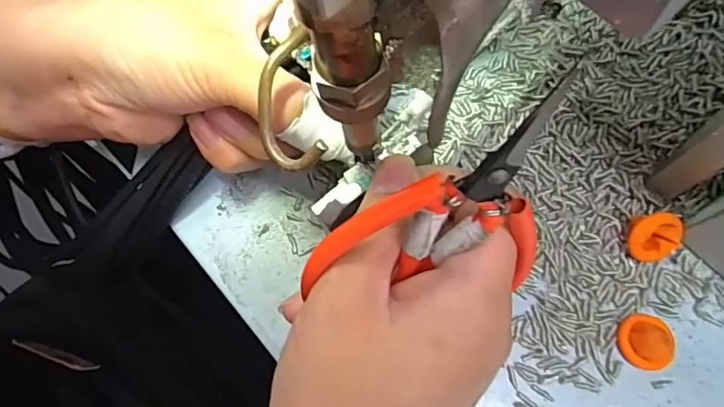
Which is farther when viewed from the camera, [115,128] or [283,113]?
[115,128]

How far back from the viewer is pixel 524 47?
9.22 inches

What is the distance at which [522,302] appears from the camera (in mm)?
202

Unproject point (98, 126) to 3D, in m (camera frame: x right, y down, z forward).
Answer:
(-0.095, -0.028, 0.184)

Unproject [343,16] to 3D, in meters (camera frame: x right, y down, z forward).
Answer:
(-0.003, -0.036, 0.098)

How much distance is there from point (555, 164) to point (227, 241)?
0.142 m

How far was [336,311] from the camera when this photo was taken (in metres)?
0.142

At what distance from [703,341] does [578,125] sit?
96mm

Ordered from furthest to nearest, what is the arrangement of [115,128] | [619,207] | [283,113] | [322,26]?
[619,207]
[115,128]
[283,113]
[322,26]

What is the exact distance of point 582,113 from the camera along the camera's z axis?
8.69 inches

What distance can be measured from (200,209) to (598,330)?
0.170m

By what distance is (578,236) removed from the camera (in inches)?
8.13

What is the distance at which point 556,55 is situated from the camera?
0.757 ft

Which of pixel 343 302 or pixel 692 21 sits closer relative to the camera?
pixel 343 302

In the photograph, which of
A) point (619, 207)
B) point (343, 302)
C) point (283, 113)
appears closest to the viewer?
point (343, 302)

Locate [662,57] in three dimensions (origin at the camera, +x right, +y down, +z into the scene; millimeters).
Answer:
(131, -64, 225)

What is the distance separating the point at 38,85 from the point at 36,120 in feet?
0.069

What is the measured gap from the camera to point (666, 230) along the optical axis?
19.4cm

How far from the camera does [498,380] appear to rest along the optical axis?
0.194 m

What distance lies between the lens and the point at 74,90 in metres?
0.175

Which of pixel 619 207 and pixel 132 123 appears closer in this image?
pixel 132 123

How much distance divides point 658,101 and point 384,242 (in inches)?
5.86

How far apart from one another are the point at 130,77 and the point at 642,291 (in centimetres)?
20.0
